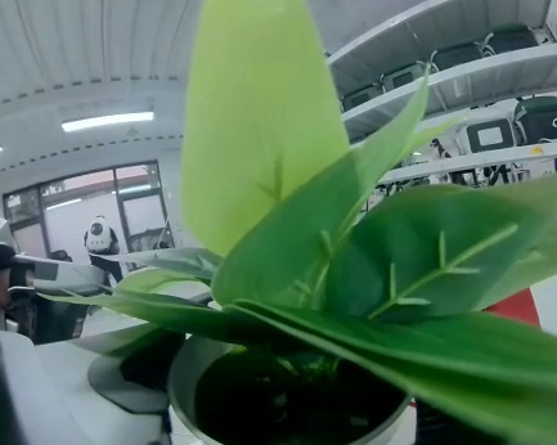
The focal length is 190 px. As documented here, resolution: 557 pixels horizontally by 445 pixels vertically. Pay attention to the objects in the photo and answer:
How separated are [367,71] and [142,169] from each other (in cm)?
424.9

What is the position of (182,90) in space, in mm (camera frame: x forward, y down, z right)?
(2357, -1884, -1403)

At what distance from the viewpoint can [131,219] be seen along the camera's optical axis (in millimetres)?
3442

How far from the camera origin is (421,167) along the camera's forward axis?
859 millimetres

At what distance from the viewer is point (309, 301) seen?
3.90 inches

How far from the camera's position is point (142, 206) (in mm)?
3561

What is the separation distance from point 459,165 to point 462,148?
13.6 cm

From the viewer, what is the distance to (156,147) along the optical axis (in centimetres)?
361.9

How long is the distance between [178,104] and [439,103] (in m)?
3.334

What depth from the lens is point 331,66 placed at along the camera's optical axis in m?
1.126

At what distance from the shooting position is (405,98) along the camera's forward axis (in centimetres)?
85.1

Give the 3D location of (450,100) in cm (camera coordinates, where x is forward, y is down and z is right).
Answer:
(86.2, -80.2, 109.4)

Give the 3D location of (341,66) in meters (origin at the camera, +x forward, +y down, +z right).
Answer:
(1.133, -1.125, 0.431)

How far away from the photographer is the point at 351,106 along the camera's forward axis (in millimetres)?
1180

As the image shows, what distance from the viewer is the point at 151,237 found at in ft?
11.885
